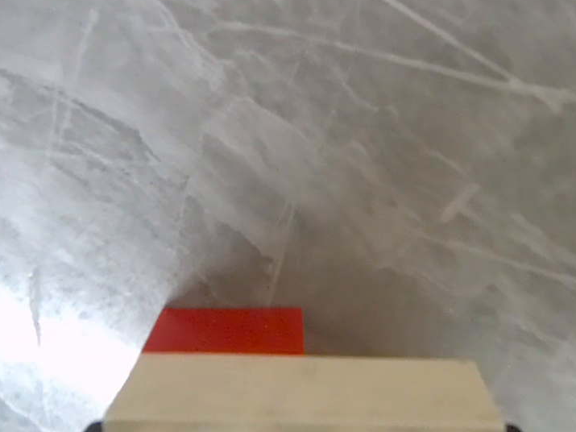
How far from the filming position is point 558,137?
4.74 inches

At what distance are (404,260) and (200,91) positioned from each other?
58mm

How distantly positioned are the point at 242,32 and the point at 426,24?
0.040m

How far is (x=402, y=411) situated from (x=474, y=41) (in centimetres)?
7.3

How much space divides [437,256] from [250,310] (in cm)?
4.5

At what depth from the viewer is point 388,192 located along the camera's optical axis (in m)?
0.123

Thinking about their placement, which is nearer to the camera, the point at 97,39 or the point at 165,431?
the point at 165,431

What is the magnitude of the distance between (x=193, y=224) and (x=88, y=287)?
0.089 feet

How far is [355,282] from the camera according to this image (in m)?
0.128

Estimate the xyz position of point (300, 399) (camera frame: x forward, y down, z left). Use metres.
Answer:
(0.095, 0.028, -0.002)

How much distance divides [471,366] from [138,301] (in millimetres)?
73

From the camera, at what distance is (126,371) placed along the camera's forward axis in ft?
0.432

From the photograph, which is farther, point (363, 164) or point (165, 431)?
point (363, 164)

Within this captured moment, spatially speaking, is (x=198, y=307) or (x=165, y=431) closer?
(x=165, y=431)

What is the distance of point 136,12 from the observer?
0.112 metres

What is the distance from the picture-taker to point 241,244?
12.5cm

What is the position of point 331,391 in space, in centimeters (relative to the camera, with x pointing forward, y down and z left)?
(9.6, 2.7, -0.8)

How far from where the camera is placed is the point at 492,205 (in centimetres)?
12.4

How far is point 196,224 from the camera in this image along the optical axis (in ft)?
0.405

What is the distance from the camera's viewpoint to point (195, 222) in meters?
0.123

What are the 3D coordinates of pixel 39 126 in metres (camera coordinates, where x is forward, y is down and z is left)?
(0.117, -0.018, 0.053)
